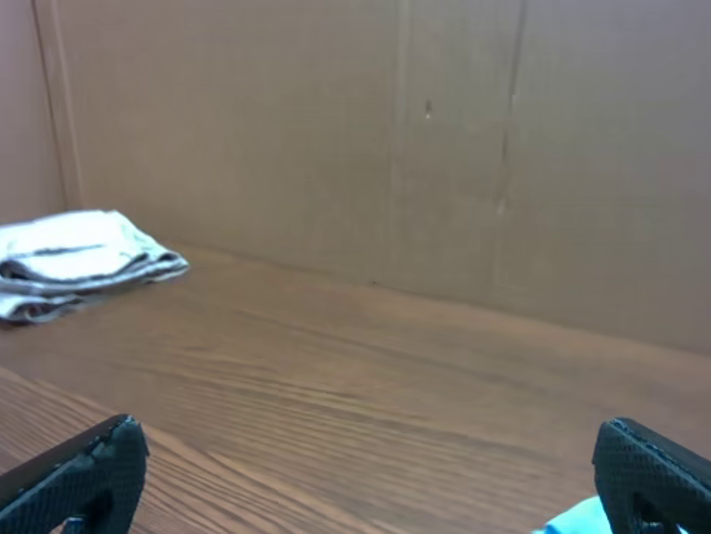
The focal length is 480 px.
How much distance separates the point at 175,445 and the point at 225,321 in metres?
0.217

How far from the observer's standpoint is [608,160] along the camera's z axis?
0.533m

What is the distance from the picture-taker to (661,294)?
548 mm

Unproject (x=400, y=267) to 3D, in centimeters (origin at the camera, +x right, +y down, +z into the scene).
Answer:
(6.5, 0.1, 68.8)

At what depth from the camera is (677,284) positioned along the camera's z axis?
53.8cm

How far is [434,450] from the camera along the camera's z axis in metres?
0.392

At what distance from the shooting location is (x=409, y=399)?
45.3 cm

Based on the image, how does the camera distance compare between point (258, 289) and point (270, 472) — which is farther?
point (258, 289)

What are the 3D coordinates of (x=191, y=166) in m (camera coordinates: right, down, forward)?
(-0.274, -0.168, 0.814)

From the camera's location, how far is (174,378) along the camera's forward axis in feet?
1.562

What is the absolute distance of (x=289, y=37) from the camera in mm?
660

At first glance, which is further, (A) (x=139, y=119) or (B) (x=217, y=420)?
(A) (x=139, y=119)

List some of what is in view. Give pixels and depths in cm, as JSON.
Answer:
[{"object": "brown cardboard wall", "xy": [492, 149], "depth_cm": 58.5}]

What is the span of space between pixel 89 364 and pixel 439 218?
44.2cm

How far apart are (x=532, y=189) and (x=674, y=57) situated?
7.56 inches

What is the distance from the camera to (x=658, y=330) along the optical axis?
0.562 meters

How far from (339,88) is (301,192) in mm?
162

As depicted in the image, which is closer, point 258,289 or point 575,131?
point 575,131
